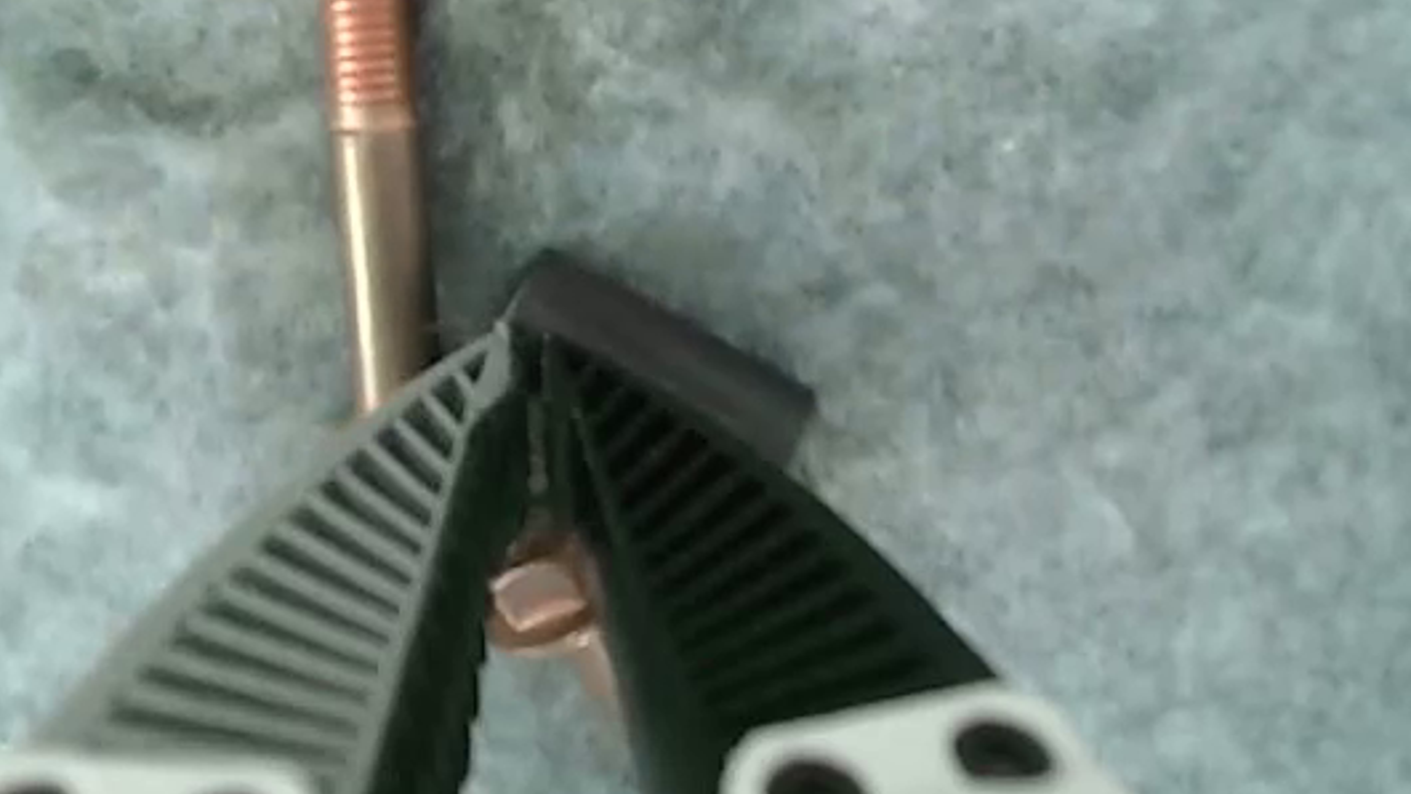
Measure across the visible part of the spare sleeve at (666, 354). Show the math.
Physical size ≈ 3.5 cm
Edge pixels: (523, 278), (804, 429)
Size in the image = √((804 - 523)² + (429 - 278)²) = 319 px
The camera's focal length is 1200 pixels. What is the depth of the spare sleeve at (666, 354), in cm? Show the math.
Depth = focal length × physical size / size in the image = 1200 × 3.5 / 319 = 13.2 cm
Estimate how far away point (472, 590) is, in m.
0.102
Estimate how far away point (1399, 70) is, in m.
0.129
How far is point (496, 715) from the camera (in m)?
0.145
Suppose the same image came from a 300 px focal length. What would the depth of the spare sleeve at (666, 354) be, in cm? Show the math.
Depth = focal length × physical size / size in the image = 300 × 3.5 / 319 = 3.3 cm
